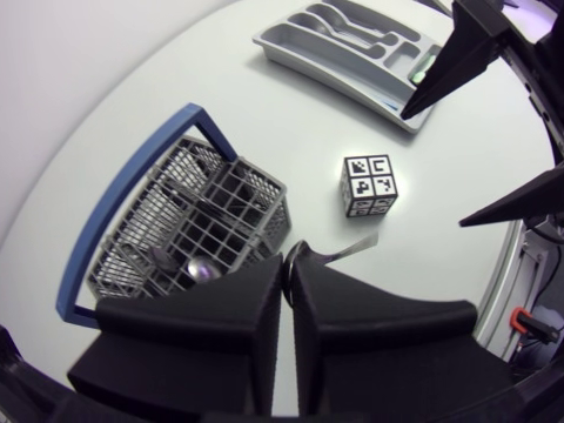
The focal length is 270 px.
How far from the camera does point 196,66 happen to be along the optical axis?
20.30 inches

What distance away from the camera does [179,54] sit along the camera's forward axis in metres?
0.545

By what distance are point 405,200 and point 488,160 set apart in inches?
7.85

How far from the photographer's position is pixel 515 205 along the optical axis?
98 millimetres

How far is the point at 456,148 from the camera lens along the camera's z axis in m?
0.378

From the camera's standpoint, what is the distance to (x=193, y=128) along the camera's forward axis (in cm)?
44.8

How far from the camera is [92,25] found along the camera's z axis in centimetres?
38.1

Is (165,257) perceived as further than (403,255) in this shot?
No

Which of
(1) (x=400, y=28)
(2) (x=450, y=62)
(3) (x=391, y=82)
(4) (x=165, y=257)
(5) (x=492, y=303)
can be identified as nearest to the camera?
(2) (x=450, y=62)

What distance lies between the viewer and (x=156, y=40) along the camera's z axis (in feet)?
1.846

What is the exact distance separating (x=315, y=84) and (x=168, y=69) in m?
0.355

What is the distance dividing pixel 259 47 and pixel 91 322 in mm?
588

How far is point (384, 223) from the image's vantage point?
1.155 feet

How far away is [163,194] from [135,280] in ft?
0.328

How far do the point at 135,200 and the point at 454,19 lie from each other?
32.7 cm

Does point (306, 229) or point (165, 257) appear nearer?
point (165, 257)

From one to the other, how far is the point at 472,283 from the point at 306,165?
312 millimetres

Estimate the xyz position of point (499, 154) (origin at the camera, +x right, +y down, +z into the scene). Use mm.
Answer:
(406, -97, 365)

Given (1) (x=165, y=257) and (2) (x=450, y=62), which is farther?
(1) (x=165, y=257)

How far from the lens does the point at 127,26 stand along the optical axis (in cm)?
46.2

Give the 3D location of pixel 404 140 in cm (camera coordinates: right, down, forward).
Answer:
(20.2, -11.4, 39.4)

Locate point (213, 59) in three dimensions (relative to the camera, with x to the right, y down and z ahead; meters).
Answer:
(-0.158, -0.341, 0.517)

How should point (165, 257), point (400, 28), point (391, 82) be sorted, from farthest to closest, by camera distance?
1. point (400, 28)
2. point (391, 82)
3. point (165, 257)
